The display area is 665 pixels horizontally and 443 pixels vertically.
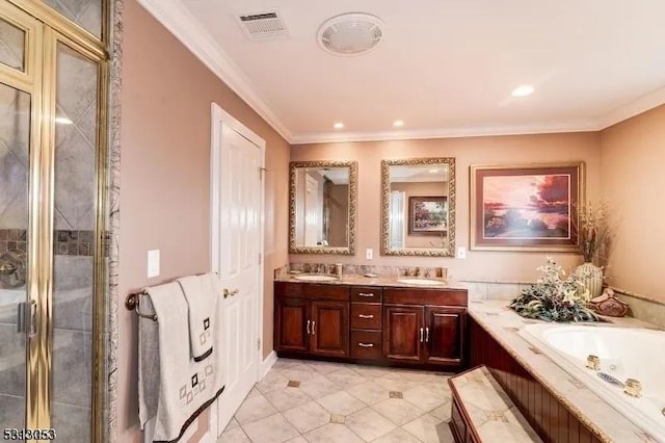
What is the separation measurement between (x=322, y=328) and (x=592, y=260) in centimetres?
274

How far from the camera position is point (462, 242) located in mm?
3395

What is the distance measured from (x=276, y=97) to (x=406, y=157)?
160 centimetres

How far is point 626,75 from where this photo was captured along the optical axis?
2219mm

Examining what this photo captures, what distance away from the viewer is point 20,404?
1.15m

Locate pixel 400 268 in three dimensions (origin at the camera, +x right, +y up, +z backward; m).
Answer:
(0.75, -0.52, -3.49)

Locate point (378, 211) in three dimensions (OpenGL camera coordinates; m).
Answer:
(0.52, 0.11, -3.59)

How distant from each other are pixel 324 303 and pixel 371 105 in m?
1.91

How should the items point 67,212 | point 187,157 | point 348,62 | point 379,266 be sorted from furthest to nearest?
1. point 379,266
2. point 348,62
3. point 187,157
4. point 67,212

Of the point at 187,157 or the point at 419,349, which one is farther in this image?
the point at 419,349

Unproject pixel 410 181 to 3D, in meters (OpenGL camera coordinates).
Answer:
(0.88, 0.45, -3.55)

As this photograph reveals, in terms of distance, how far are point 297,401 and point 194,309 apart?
1.38 metres

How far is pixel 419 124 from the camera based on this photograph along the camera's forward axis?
10.7ft

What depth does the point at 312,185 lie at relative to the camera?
374 cm

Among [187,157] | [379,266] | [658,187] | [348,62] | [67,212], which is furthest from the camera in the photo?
[379,266]

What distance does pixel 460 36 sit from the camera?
179cm

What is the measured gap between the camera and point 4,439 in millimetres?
1116

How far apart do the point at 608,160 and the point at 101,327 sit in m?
4.09

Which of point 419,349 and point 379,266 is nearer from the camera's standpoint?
point 419,349

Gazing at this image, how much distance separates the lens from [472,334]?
110 inches

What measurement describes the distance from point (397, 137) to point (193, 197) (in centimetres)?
244

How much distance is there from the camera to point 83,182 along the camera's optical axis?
1246 mm

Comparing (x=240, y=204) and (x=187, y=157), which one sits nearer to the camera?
(x=187, y=157)
